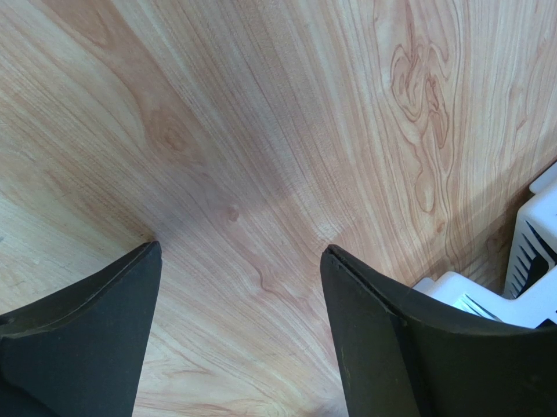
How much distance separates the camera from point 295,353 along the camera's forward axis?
272 mm

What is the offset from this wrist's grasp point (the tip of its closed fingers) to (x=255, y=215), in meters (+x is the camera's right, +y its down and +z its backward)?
(0.005, -0.014, -0.021)

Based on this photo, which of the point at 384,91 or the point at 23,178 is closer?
the point at 23,178

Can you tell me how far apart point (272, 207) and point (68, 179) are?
0.088 meters

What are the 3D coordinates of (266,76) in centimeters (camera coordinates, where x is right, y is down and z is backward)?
(-0.5, -4.7, -13.3)

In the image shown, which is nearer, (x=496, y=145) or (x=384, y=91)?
(x=384, y=91)

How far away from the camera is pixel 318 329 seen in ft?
0.886

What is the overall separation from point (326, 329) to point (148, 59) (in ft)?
0.745

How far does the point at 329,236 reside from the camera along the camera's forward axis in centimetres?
21.2

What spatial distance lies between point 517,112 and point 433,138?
0.249 feet

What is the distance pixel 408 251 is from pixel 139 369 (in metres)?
0.211

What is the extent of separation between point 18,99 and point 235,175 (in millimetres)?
79

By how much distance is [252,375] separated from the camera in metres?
0.255

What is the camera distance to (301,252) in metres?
0.206

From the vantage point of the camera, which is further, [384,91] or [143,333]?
[384,91]

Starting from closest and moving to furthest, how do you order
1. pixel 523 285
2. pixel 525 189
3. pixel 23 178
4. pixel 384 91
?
pixel 23 178 → pixel 384 91 → pixel 525 189 → pixel 523 285

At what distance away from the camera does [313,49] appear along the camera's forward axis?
0.454 ft

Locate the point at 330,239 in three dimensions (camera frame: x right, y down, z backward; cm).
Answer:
(2.8, 1.7, -21.4)

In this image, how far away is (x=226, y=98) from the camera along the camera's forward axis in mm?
129

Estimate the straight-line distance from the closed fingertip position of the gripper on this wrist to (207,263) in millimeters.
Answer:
29

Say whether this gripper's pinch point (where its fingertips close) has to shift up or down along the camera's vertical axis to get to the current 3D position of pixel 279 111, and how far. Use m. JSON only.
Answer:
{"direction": "up", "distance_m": 0.054}

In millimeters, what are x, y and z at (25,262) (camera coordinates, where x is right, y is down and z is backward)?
(-87, 19, -120)

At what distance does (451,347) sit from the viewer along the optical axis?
0.059 m

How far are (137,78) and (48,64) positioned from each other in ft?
0.080

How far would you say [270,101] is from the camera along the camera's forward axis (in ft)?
0.460

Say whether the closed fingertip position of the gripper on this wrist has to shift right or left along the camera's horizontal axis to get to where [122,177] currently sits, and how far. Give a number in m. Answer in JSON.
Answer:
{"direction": "left", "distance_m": 0.038}

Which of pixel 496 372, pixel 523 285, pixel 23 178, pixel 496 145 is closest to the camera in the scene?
pixel 496 372
